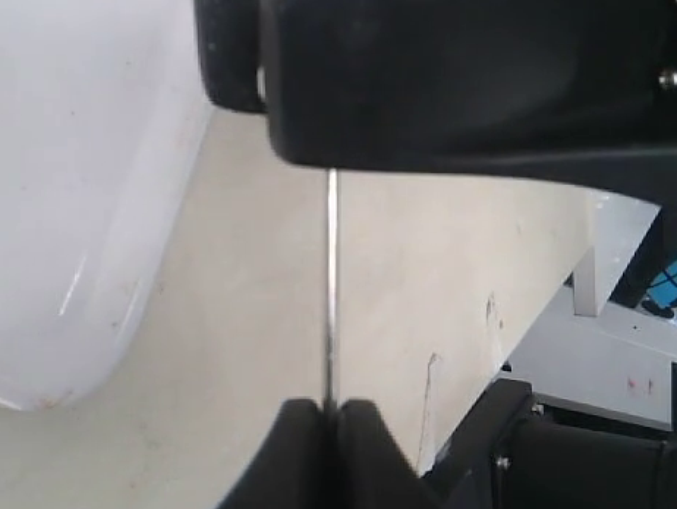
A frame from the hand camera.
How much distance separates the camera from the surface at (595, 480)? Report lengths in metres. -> 0.416 m
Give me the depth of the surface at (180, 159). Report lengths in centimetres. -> 22.5 cm
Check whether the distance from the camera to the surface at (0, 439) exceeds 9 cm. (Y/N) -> Y
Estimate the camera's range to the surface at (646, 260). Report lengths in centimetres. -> 140.7 cm
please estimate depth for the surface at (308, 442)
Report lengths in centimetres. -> 9.8 cm
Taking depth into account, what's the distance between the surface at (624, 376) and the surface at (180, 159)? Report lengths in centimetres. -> 145.1 cm
